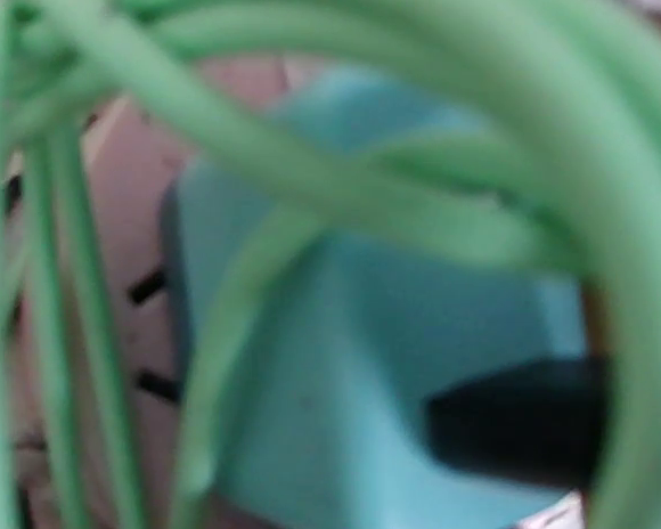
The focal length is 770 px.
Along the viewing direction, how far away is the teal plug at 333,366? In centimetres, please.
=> 5.6 centimetres
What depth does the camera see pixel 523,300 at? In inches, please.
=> 2.3 inches
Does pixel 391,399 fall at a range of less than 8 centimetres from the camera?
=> yes
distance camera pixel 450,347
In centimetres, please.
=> 5.8 centimetres
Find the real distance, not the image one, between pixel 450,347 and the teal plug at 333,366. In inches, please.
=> 0.4 inches
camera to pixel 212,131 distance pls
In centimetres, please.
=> 4.6 centimetres
